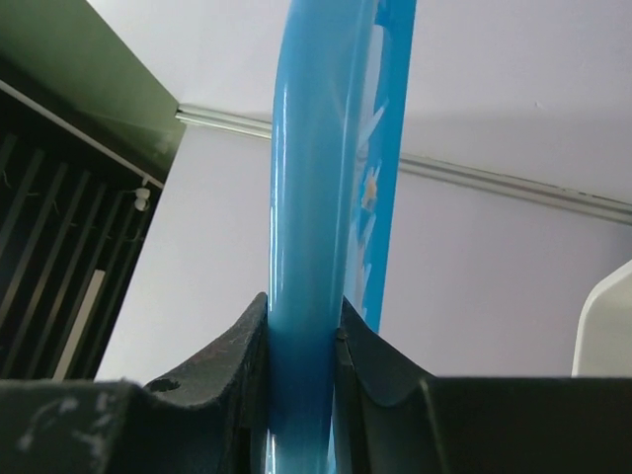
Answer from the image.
Distance (the spot at [347, 219], the spot at [541, 31]) (cm): 47
depth to the spot at [481, 31] (cm): 47
camera proximity the spot at [497, 247] vs the spot at [313, 31]: spot at [313, 31]
